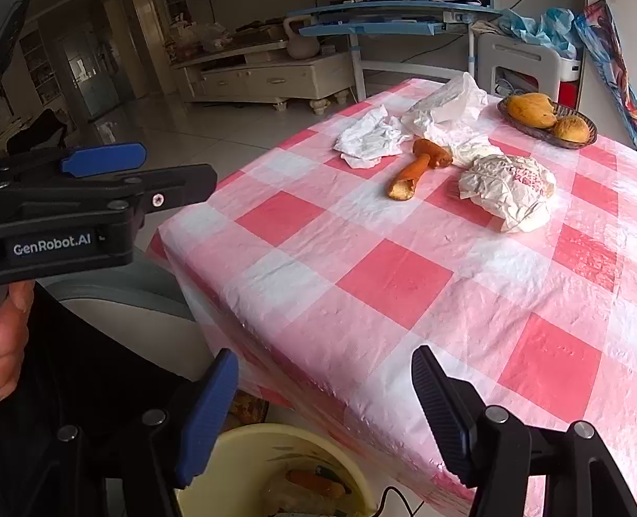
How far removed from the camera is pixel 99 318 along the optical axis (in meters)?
0.385

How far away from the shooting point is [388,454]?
0.134 meters

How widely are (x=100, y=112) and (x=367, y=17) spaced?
15.772 feet

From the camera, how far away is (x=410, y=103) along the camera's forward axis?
1.354 feet

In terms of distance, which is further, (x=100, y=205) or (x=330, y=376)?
(x=330, y=376)

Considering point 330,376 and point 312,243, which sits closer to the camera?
point 330,376

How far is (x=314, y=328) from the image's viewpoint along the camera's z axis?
0.593 feet

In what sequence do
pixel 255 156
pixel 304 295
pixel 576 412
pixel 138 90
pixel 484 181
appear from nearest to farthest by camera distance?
pixel 576 412 < pixel 304 295 < pixel 484 181 < pixel 255 156 < pixel 138 90

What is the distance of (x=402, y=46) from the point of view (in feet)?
4.331

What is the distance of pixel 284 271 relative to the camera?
21.6 centimetres

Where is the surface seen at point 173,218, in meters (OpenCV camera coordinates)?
(-0.140, -0.040, 0.287)

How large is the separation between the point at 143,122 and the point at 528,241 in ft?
10.598

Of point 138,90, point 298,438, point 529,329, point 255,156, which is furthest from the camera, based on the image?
point 138,90

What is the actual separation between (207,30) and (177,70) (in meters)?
0.572

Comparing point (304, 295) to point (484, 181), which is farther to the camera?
point (484, 181)

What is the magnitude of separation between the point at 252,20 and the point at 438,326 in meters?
2.469

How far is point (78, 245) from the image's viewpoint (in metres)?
0.078

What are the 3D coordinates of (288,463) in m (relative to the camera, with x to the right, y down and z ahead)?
(-0.045, 0.302, 0.401)

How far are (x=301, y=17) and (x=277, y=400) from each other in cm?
160.2

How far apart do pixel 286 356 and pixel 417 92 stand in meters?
0.451

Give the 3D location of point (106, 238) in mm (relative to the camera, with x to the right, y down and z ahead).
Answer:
(-65, -7, 82)

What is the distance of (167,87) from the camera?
3.220 m

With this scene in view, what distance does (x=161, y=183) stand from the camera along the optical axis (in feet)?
0.388
